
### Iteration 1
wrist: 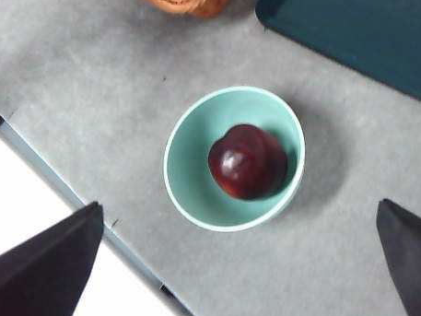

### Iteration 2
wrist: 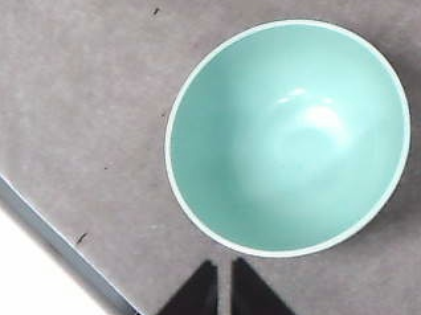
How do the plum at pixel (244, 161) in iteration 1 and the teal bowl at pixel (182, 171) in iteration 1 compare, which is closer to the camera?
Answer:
The plum.
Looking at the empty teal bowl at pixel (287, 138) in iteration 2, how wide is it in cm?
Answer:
12.4cm.
